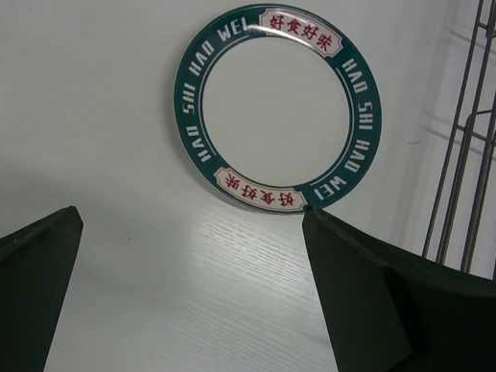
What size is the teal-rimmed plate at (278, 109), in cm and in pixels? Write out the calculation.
True size: about 17.9 cm
Edges: (277, 5), (277, 213)
Size in the image = 213 - 5 = 208 px
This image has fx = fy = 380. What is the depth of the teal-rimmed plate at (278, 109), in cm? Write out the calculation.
Depth = focal length * true size / size in the image = 380 * 17.9 / 208 = 32.7 cm
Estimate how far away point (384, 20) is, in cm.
35.8
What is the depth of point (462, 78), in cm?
36.4
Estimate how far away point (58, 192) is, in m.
0.282
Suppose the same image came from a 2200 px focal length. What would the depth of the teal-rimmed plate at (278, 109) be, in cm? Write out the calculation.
Depth = focal length * true size / size in the image = 2200 * 17.9 / 208 = 189.3 cm
